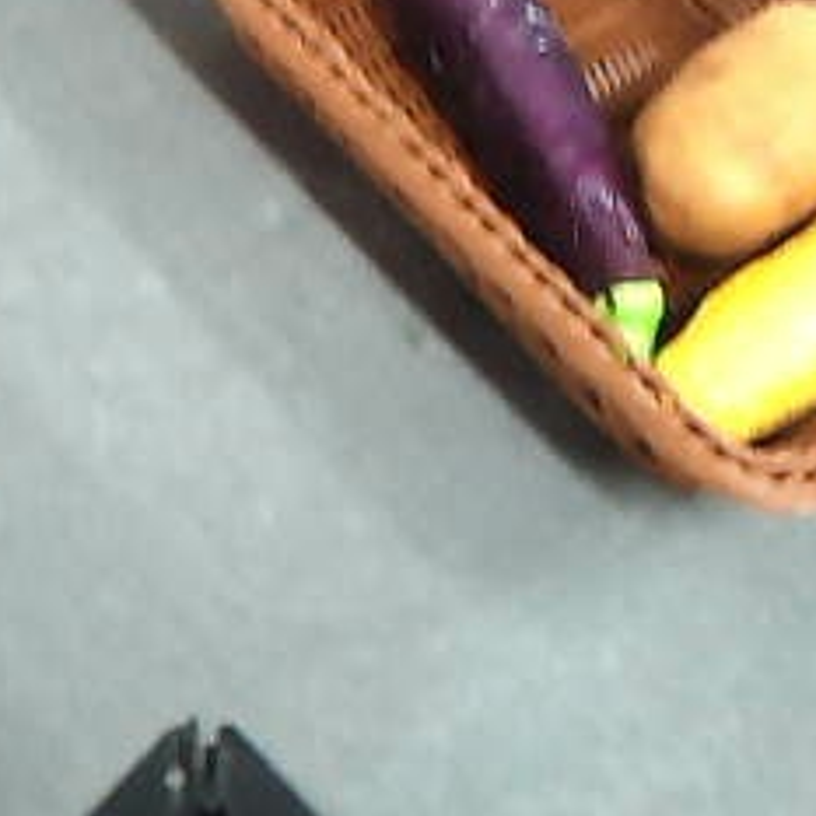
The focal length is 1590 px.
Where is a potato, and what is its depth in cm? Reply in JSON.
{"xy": [754, 131], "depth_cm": 46.4}
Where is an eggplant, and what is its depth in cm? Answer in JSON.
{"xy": [474, 33], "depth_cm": 50.0}
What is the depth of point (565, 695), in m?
0.441
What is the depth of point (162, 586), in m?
0.444
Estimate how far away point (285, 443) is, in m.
0.471
